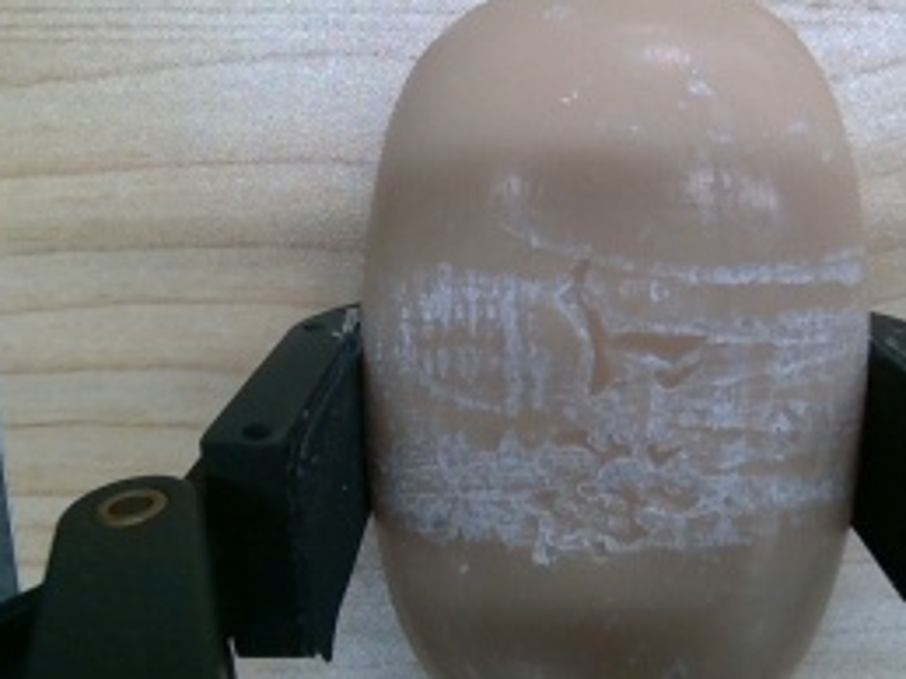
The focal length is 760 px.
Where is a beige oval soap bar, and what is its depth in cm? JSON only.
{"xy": [613, 271], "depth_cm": 6.7}
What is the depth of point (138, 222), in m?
0.103
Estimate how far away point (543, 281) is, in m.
0.067
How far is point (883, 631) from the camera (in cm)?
10.9
